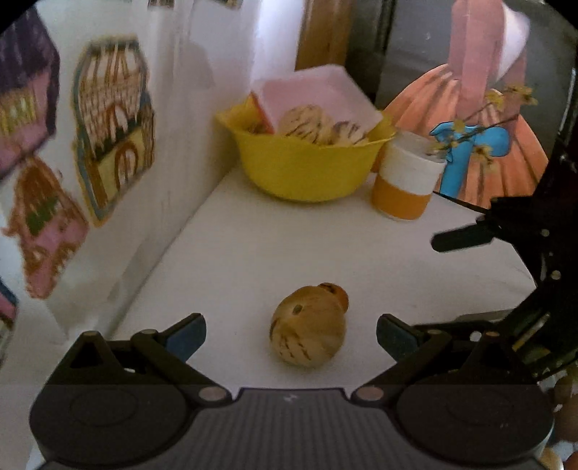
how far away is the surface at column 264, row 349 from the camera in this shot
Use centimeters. It's 17.4 cm away.
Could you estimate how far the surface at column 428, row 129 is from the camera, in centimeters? 55.5 cm or so.
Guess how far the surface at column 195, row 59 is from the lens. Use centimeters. 18.8 cm.
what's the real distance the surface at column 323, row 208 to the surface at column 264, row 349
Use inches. About 7.7 in, straight-line.
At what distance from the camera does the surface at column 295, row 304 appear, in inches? 6.1 in, roughly.
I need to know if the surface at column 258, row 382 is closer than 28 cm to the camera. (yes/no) Yes
